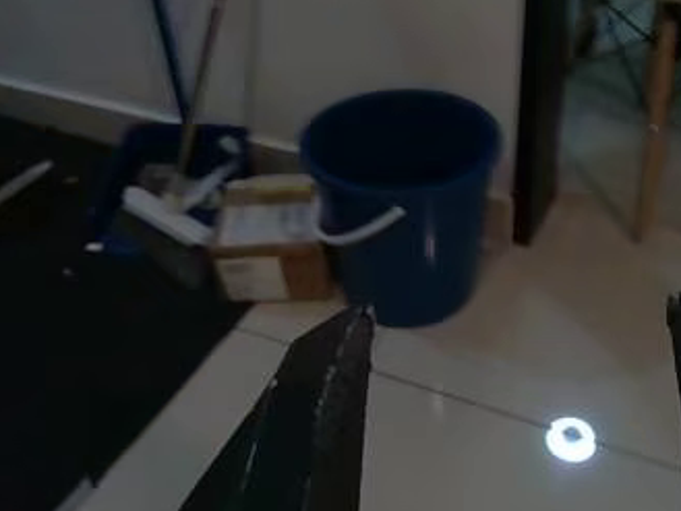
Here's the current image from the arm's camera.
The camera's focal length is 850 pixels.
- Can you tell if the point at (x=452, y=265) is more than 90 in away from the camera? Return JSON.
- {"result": false}
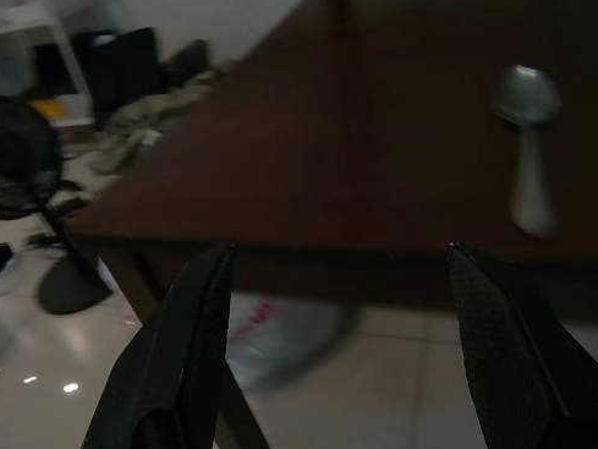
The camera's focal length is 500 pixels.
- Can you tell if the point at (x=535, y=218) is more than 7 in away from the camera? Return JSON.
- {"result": true}
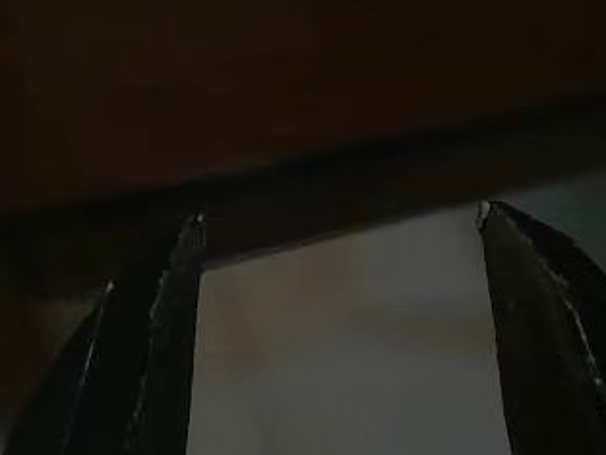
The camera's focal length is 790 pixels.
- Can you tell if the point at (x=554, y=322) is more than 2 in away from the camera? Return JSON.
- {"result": true}
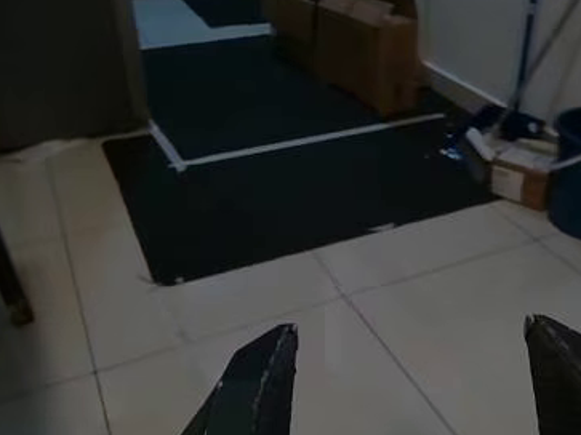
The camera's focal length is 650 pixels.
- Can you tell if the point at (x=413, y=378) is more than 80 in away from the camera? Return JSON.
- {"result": false}
